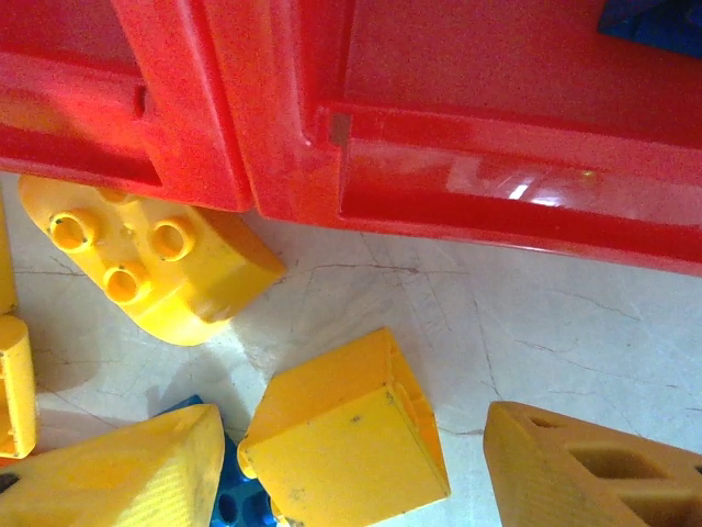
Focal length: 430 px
finger-to-yellow brick located at [342, 447] gap: 0.6 centimetres.
